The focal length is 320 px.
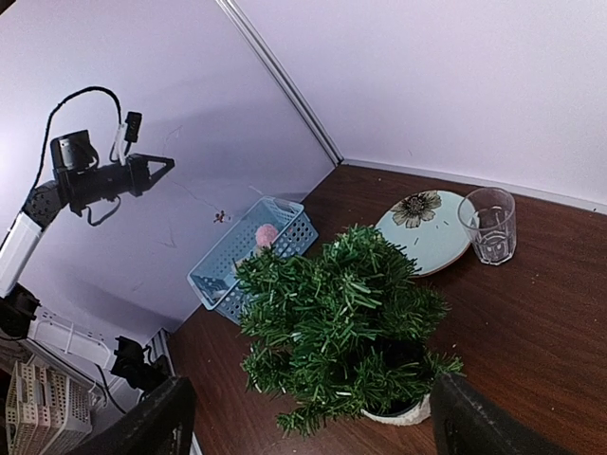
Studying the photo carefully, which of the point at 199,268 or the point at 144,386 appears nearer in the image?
the point at 144,386

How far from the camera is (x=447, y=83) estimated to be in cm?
47.5

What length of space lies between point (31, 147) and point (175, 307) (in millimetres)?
574

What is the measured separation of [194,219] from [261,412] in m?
0.52

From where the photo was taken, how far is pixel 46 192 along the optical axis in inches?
15.66

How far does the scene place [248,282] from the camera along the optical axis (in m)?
0.24

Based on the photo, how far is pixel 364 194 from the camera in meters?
0.74

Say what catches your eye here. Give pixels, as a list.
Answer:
- clear glass cup [490,227]

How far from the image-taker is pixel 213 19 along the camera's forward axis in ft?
2.27

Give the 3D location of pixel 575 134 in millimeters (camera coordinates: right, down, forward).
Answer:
(384, -132, 339)

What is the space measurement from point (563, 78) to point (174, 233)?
2.854ft

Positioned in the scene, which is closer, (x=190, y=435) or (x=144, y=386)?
(x=190, y=435)

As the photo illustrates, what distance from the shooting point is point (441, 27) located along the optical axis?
1.292ft

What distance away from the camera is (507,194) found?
38.0 centimetres

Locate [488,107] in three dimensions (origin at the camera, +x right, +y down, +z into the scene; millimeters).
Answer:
(294, -192, 443)

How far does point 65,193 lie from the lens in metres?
0.42

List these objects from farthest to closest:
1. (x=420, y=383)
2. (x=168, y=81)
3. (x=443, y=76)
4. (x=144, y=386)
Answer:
1. (x=168, y=81)
2. (x=144, y=386)
3. (x=443, y=76)
4. (x=420, y=383)

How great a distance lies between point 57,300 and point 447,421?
35.85 inches
